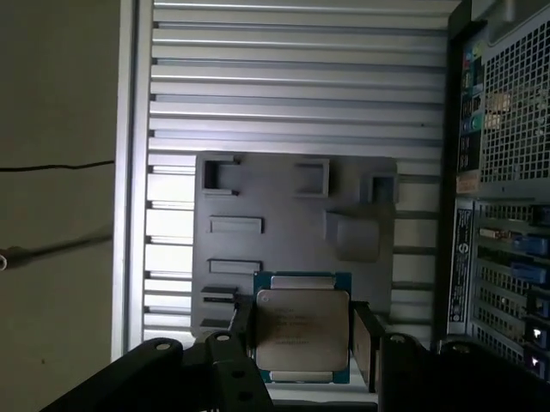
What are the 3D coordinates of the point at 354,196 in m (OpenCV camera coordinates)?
(0.085, -0.014, 0.367)

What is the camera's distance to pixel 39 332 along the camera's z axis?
1.235 metres

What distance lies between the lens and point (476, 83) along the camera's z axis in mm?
319

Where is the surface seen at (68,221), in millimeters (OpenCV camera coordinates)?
(-741, 39, 1203)

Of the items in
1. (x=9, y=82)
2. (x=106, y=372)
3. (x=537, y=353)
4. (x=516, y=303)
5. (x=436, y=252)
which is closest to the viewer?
(x=106, y=372)

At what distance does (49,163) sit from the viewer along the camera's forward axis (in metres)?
1.196

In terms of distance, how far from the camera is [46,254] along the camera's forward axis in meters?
0.553

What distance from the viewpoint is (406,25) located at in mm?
363

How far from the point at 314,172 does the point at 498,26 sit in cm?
20.5

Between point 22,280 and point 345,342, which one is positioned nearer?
point 345,342

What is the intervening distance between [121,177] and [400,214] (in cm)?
31.1

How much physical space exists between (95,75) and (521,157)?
4.316ft

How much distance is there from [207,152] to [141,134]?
0.253 ft

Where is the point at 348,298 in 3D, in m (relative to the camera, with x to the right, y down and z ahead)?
(0.033, 0.041, 0.156)

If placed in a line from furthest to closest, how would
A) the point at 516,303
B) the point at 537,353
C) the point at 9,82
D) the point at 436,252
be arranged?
the point at 9,82 → the point at 436,252 → the point at 516,303 → the point at 537,353

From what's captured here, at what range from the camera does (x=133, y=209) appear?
37.9 centimetres

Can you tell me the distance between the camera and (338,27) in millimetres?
366

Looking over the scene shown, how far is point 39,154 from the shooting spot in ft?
3.920

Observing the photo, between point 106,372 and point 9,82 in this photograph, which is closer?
point 106,372

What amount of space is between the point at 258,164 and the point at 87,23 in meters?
1.206

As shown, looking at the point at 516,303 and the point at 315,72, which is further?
the point at 315,72

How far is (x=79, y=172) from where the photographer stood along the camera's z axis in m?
1.196

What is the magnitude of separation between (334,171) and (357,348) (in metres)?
0.245
